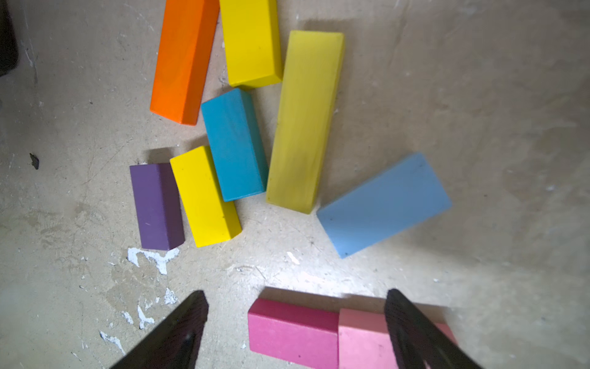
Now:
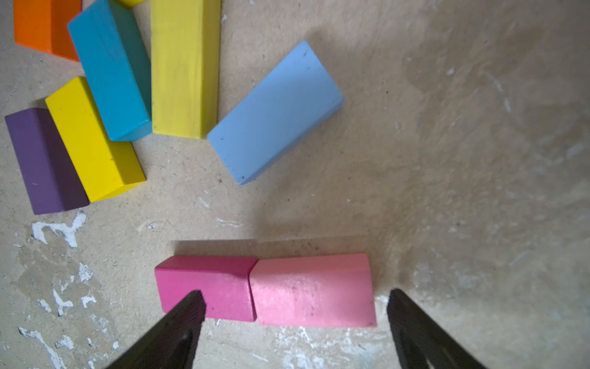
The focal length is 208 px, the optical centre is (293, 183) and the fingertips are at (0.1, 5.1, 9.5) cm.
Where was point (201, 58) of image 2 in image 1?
[320, 151]
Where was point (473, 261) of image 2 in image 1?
[556, 352]
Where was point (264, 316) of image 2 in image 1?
[346, 363]
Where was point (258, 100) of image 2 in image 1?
[371, 194]
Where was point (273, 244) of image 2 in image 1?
[355, 305]
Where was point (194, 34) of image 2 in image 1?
[317, 131]
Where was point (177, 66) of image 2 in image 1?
[297, 153]
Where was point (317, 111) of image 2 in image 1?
[426, 213]
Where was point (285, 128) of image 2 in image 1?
[394, 221]
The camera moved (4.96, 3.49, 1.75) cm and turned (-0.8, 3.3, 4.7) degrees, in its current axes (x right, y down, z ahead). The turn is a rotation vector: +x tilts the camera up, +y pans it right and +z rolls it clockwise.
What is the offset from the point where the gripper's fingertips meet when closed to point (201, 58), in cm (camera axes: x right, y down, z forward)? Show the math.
In image 1: (320, 151)
Lens distortion: small
Without the rotation = (320, 151) rotated by (0.8, -3.3, -4.7) degrees = (305, 147)
Disparity in x = 305 - 201 = 104 px
Pixels from centre = 305 - 293 = 12 px
Depth = (focal length × move right - pixels from centre × move ahead) / disparity = (208 × 4.96 - 12 × 1.75) / 104 = (1031.68 - 21) / 104 = 1010.68 / 104 = 9.7 cm
Right of the camera ≈ -4.3 cm
Down from the camera ≈ -5.5 cm
From the fingertips = (right, down, depth) - fingertips = (-4.3, -5.5, 9.7) - (0.1, 5.1, 9.5) = (-4.4, -10.6, 0.2) cm
Would the fingertips close on that exact spot? no
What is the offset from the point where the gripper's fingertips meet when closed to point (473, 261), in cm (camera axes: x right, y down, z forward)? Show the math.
In image 1: (556, 352)
Lens distortion: small
Without the rotation = (556, 352) rotated by (0.8, -3.3, -4.7) degrees = (536, 316)
Disparity in x = 536 - 473 = 63 px
Pixels from centre = 536 - 293 = 243 px
Depth = (focal length × move right - pixels from centre × move ahead) / disparity = (208 × 4.96 - 243 × 1.75) / 63 = (1031.68 - 425.25) / 63 = 606.43 / 63 = 9.6 cm
Right of the camera ≈ 8.4 cm
Down from the camera ≈ 3.3 cm
From the fingertips = (right, down, depth) - fingertips = (8.4, 3.3, 9.6) - (0.1, 5.1, 9.5) = (8.3, -1.8, 0.1) cm
Would the fingertips close on that exact spot? no
